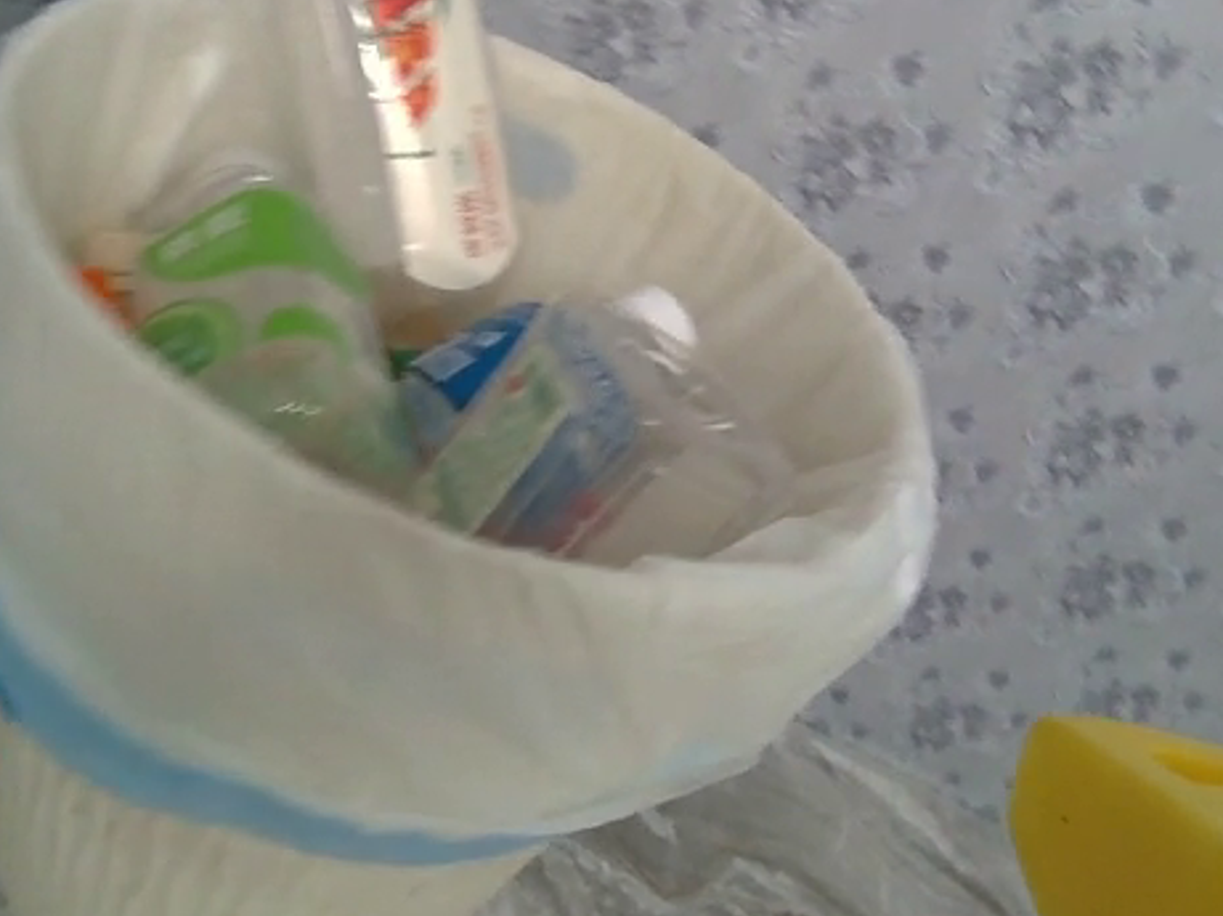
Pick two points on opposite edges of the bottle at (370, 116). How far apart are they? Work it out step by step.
Actual size ≈ 6.4 cm
Endpoints: (303, 127), (494, 97)
Apparent size = √((494 - 303)² + (127 - 97)²) = 193 px
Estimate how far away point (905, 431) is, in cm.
27.7
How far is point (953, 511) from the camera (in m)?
0.529
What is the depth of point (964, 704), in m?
0.590
